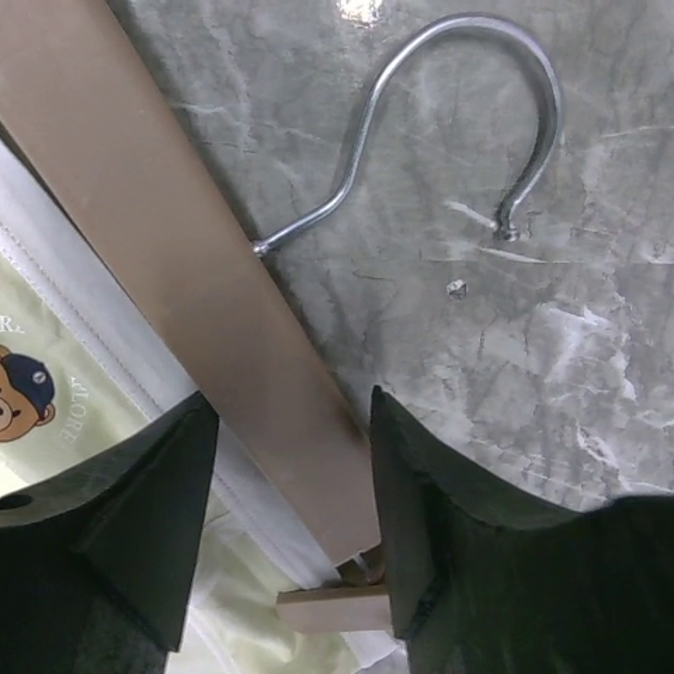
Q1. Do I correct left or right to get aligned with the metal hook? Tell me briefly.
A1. Should be right.

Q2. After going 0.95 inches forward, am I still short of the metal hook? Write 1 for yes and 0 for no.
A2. 1

